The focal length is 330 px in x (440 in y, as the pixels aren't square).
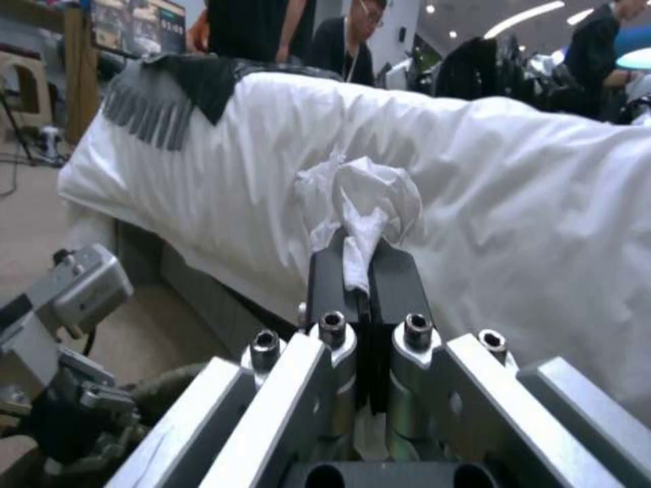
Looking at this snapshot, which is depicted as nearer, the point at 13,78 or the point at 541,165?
the point at 541,165

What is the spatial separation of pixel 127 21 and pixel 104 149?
1.657 meters

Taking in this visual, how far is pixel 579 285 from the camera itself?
0.902 feet

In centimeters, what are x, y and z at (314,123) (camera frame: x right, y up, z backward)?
(-2.1, 12.8, -47.6)

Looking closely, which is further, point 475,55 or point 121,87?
point 121,87

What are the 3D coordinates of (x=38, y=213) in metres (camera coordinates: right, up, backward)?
(-1.134, 0.082, -1.275)

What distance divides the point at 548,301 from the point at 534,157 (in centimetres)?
10.4

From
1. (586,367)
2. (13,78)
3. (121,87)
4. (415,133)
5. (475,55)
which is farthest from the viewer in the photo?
(13,78)

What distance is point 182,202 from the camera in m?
0.676

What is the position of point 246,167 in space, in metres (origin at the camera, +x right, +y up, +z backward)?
(-0.132, 0.090, -0.530)

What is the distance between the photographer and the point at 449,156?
36.6 cm

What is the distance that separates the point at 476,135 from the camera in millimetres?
354

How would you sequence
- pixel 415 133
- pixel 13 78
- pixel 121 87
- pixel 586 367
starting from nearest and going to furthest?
pixel 586 367 → pixel 415 133 → pixel 121 87 → pixel 13 78

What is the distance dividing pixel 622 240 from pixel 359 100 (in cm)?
30.2

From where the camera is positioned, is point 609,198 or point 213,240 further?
point 213,240

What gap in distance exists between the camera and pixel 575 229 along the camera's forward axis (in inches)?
11.17

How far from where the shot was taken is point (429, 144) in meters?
0.381

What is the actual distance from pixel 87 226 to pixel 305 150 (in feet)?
2.526

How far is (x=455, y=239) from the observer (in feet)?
1.136

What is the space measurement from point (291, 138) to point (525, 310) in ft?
1.130

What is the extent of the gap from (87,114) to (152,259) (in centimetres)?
197.9

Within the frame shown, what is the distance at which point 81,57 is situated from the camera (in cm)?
229.5

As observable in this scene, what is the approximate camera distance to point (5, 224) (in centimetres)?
113.8
